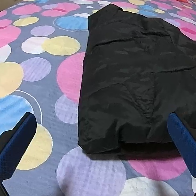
[request] What is the depth value of point (15, 108), in inches?
[reply] Point (15, 108) sits about 9.7 in away.
[request] what is distance of the black jacket at (148, 72) to the camera
Use inches.
[reply] Around 7.5 in.
[request] Let me know the depth of point (48, 67). Use inches.
[reply] 12.8 in or so.
[request] Distance of point (55, 61) from the lens, in inches?
[reply] Approximately 13.5 in.
[request] distance camera point (39, 100)
Use inches.
[reply] It's about 10.4 in away.
